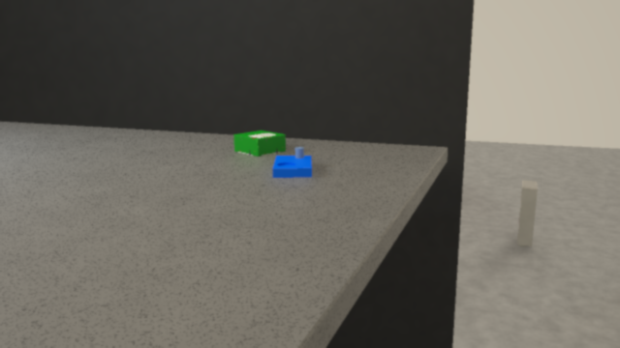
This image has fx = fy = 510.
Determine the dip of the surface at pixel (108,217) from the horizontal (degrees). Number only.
0
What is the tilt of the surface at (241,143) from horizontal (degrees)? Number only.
90
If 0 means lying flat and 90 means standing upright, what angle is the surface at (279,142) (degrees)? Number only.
90
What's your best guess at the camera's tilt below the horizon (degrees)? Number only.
14
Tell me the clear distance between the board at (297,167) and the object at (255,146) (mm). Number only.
72
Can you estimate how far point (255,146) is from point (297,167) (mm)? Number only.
176
